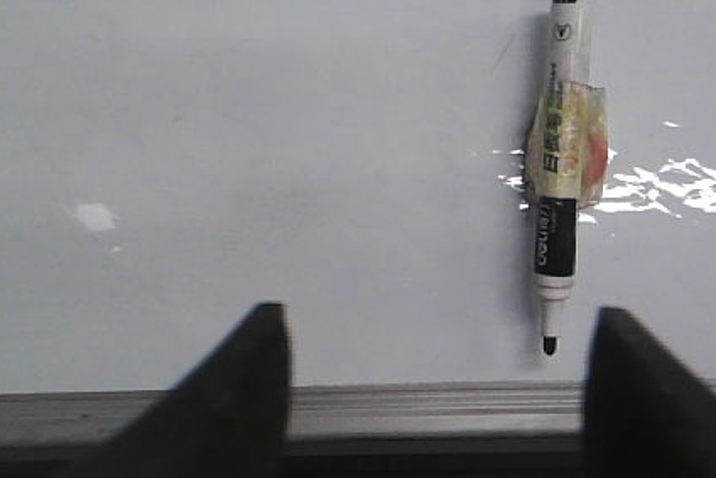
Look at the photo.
What lateral and vertical jog brings the TCP onto the line toward the whiteboard at [223, 9] (inches)? A rough figure will do. Number only. Count left and up as positive.
Answer: 3, 0
Along the gripper's forward direction, how far do the fingertips have left to the marker at [558, 186] (inches)? A rough figure will do. Number only.
Answer: 7
How deep is the whiteboard at [223, 9] relative to the fingertips, in the gripper's pointing direction (inches)? A rough figure will do. Number only.
Answer: 8
To center the gripper on the marker at [558, 186], go left or right?
Answer: right
